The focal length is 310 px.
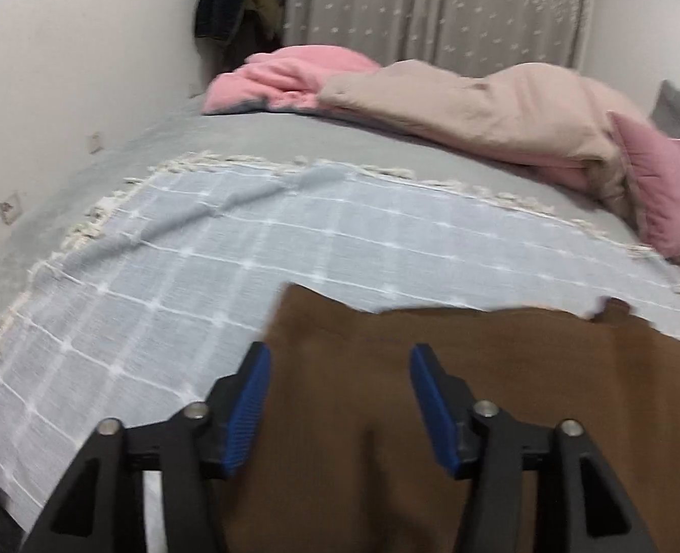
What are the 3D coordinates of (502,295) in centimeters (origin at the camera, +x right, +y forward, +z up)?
(16.0, 27.9, -1.9)

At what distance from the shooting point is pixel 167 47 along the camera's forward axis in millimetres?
999

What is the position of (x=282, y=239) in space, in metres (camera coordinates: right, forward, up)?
(-0.056, 0.302, 0.036)

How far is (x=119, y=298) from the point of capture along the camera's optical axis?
222mm

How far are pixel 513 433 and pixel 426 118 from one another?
0.616m

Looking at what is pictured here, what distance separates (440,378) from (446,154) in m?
0.567

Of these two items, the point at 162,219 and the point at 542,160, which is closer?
the point at 162,219

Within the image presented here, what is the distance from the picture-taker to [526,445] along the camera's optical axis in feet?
0.206

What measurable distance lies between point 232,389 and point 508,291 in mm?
286

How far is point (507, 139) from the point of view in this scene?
1.717 feet

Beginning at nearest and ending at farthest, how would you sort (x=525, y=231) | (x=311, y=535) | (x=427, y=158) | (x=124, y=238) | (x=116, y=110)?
1. (x=311, y=535)
2. (x=124, y=238)
3. (x=525, y=231)
4. (x=427, y=158)
5. (x=116, y=110)

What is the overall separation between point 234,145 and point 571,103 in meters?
0.737

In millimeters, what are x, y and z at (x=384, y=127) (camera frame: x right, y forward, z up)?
(92, 599, 312)

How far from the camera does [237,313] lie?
0.757ft

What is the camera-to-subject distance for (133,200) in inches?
12.89

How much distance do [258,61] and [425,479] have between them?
2.904 ft

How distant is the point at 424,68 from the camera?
0.662 metres

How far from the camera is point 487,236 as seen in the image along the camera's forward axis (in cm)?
35.3

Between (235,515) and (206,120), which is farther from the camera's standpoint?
(206,120)

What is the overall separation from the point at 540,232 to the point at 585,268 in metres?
0.089

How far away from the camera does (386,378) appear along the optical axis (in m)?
0.166

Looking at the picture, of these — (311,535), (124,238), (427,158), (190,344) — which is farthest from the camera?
(427,158)

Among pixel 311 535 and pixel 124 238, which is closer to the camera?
pixel 311 535
